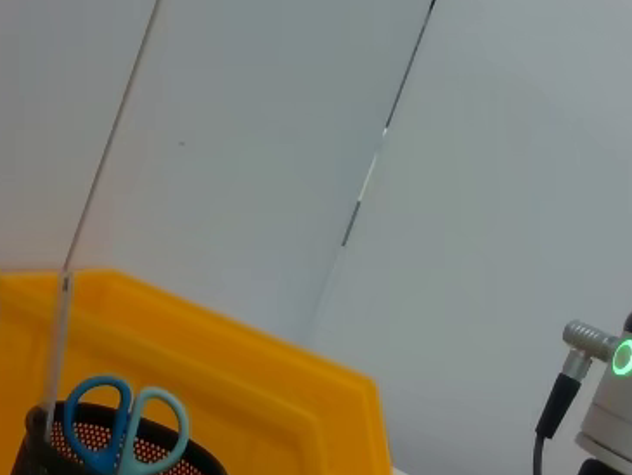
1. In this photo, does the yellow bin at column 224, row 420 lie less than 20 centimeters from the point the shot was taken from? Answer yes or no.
no
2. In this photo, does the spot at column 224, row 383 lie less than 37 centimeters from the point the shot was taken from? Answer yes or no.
no
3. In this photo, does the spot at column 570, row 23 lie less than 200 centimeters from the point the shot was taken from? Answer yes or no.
yes
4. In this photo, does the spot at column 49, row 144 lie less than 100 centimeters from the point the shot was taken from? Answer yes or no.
yes
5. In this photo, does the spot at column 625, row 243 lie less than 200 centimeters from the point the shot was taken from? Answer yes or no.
yes
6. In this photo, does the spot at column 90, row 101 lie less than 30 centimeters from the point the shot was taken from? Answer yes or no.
no
